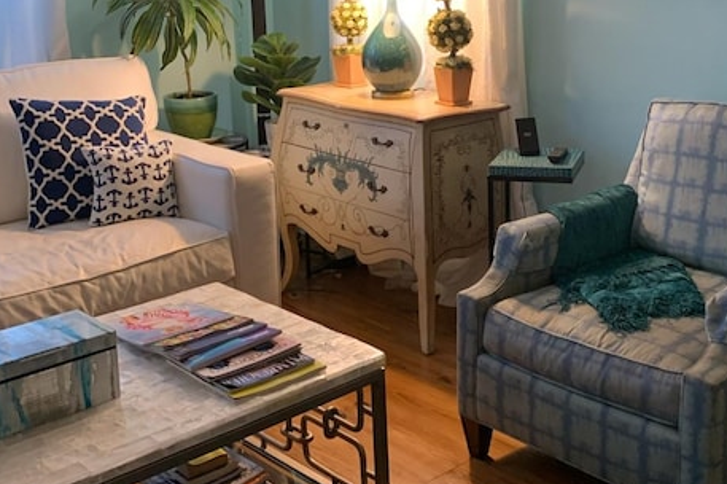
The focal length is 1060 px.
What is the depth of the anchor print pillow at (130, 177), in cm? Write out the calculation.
Opposite edges: (91, 187), (174, 176)
Physical span: about 25.4 cm
Apparent span = sqrt((174 - 91)^2 + (187 - 176)^2) = 84 px
Depth = focal length * physical span / apparent span = 1060 * 25.4 / 84 = 320.5 cm
